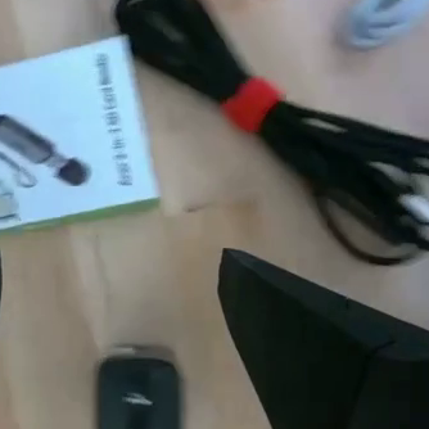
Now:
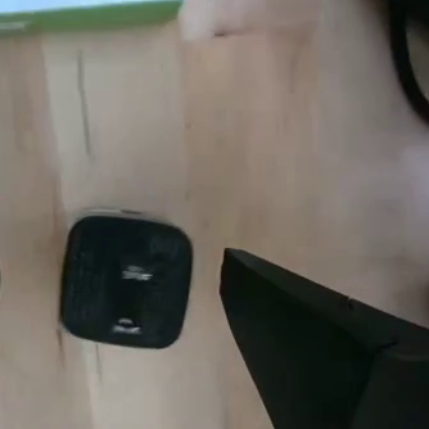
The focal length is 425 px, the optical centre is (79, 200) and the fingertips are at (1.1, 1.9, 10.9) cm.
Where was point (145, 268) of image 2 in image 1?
[149, 397]
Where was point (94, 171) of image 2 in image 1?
[114, 315]
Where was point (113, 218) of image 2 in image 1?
[125, 360]
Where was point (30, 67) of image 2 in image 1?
[62, 248]
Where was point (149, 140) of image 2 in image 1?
[150, 290]
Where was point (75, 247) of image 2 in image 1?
[101, 382]
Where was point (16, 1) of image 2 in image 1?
[49, 212]
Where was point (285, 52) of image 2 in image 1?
[239, 218]
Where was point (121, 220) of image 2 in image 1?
[131, 360]
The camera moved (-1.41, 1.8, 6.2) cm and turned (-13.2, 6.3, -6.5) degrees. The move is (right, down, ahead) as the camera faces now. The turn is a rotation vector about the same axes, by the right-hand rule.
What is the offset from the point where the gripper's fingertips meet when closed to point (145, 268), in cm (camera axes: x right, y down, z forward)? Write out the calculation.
Match in image 1: (149, 397)
Lens distortion: small
With the camera's turn undone = (149, 397) rotated by (13.2, -6.3, 6.5) degrees = (83, 290)
Parallax in x = 83 - 145 = -62 px
Pixels from centre = 83 - 79 = 4 px
Depth = (focal length × move right - pixels from centre × move ahead) / parallax = (425 × (-1.41) - 4 × 6.2) / (-62) = (-599.25 - 24.8) / (-62) = -624.05 / (-62) = 10.1 cm
Right of the camera = (x - centre x) × depth / focal length = (145 - 79) × 10.1 / 425 = 1.6 cm
Down from the camera = (y - centre y) × depth / focal length = (268 - 200) × 10.1 / 425 = 1.6 cm
Offset = (right, down, depth) - fingertips = (1.6, 1.6, 10.1) - (1.1, 1.9, 10.9) = (0.5, -0.3, -0.8) cm
Between the fingers? yes
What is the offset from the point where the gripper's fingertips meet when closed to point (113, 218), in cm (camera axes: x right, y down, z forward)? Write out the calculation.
Match in image 1: (125, 360)
Lens distortion: small
With the camera's turn undone = (125, 360) rotated by (13.2, -6.3, 6.5) degrees = (65, 256)
Parallax in x = 65 - 113 = -48 px
Pixels from centre = 65 - 79 = -14 px
Depth = (focal length × move right - pixels from centre × move ahead) / parallax = (425 × (-1.41) - (-14) × 6.2) / (-48) = (-599.25 - (-86.8)) / (-48) = -512.45 / (-48) = 10.7 cm
Right of the camera = (x - centre x) × depth / focal length = (113 - 79) × 10.7 / 425 = 0.9 cm
Down from the camera = (y - centre y) × depth / focal length = (218 - 200) × 10.7 / 425 = 0.5 cm
Offset = (right, down, depth) - fingertips = (0.9, 0.5, 10.7) - (1.1, 1.9, 10.9) = (-0.2, -1.4, -0.2) cm
Between the fingers? maybe
